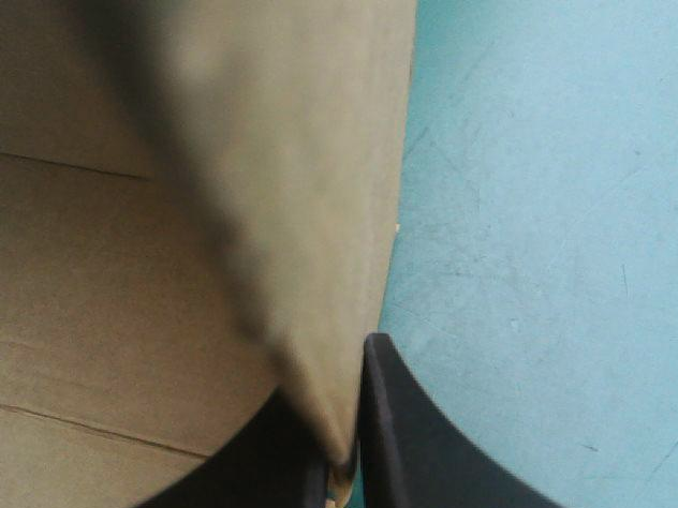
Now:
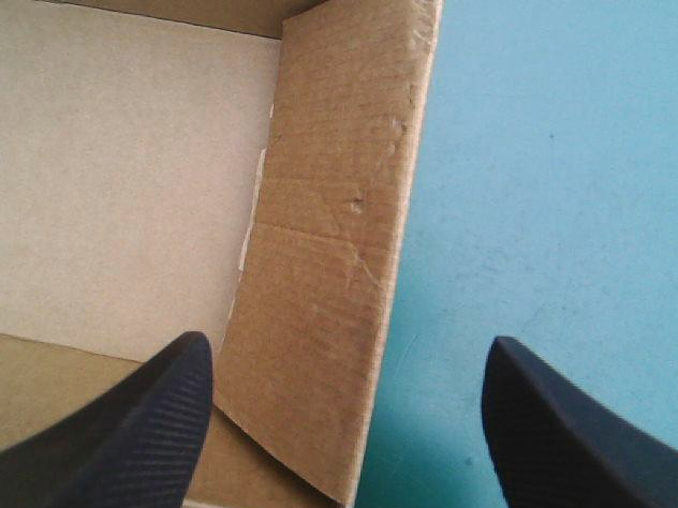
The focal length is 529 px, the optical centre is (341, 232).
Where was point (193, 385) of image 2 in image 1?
on the gripper
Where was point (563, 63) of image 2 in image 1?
out of view
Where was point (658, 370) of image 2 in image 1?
out of view
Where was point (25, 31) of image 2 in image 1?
out of view
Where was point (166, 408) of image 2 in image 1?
on the gripper
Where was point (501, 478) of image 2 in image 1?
on the gripper
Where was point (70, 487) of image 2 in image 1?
on the gripper
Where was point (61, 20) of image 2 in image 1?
out of view
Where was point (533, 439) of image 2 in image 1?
on the gripper
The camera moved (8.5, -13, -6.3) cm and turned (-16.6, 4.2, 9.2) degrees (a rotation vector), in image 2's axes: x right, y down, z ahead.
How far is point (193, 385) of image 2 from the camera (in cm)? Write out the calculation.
Match in image 1: it moves with the camera, so can't triangulate
Estimated depth ≈ 10.7 cm
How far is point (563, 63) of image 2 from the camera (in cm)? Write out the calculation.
Match in image 1: out of view, so can't triangulate
Estimated depth ≈ 27.2 cm
